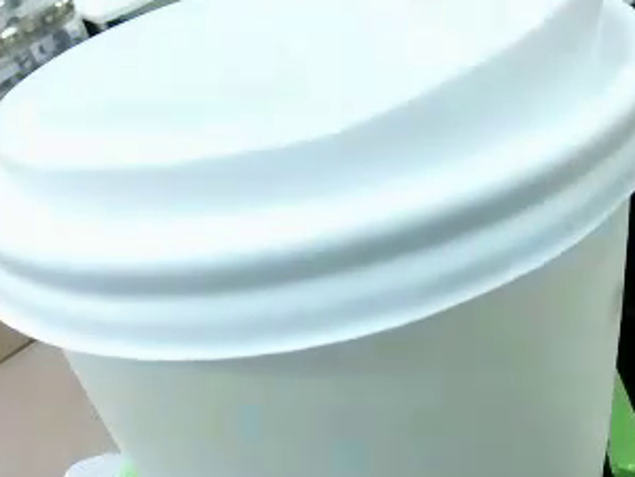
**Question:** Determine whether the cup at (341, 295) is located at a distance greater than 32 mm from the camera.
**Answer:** yes

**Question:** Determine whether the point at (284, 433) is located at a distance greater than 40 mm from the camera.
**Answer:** yes

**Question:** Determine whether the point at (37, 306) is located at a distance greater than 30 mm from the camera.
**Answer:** yes

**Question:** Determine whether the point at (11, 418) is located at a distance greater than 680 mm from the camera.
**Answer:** no

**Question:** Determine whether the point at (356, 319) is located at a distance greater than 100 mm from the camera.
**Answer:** no

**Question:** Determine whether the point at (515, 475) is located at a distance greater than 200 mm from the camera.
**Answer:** no

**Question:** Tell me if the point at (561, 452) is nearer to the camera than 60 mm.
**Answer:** no

